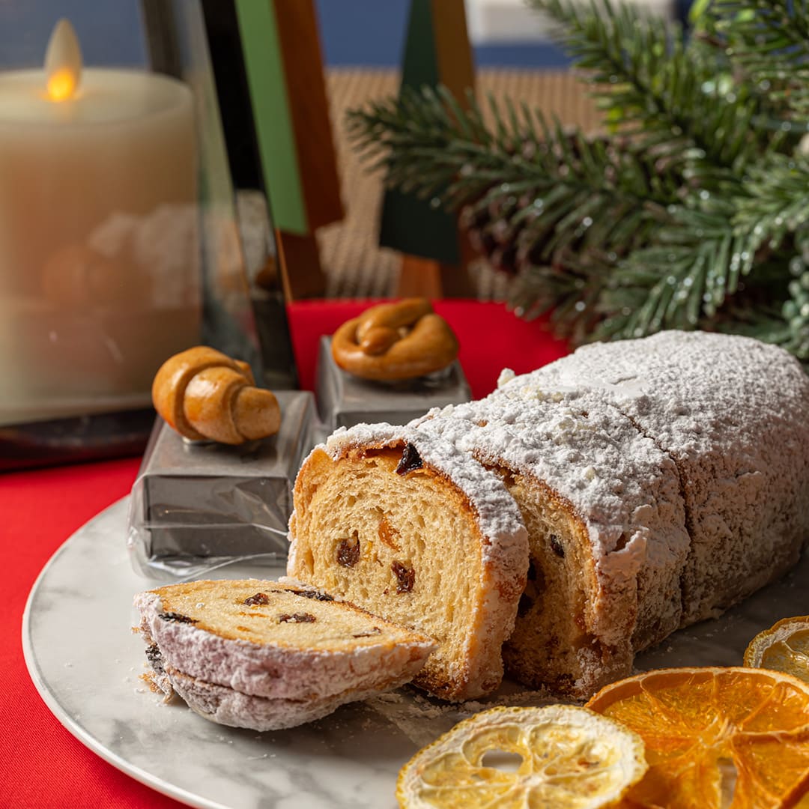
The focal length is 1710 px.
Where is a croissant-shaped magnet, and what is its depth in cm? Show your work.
Position in the image: (213, 397)
Edges: (155, 374), (280, 425)
Size in pixels = √((280 − 155)² + (425 − 374)²) = 135 px
Real size ≈ 4.4 cm
Distance from the camera = focal length × real size ÷ size in pixels = 1710 × 4.4 ÷ 135 = 55.7 cm
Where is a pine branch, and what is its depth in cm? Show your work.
Position in the image: (517, 170)
Edges: (347, 123), (666, 209)
Size in pixels = √((666 − 347)² + (209 − 123)²) = 330 px
Real size ≈ 13.0 cm
Distance from the camera = focal length × real size ÷ size in pixels = 1710 × 13.0 ÷ 330 = 67.4 cm
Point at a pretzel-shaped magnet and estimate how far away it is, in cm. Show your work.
Position in the image: (395, 341)
Edges: (332, 347), (455, 336)
Size in pixels = √((455 − 332)² + (347 − 336)²) = 123 px
Real size ≈ 4.4 cm
Distance from the camera = focal length × real size ÷ size in pixels = 1710 × 4.4 ÷ 123 = 61.2 cm
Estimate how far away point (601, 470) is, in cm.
48.5
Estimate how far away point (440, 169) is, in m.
0.70
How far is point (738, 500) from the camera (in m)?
0.51
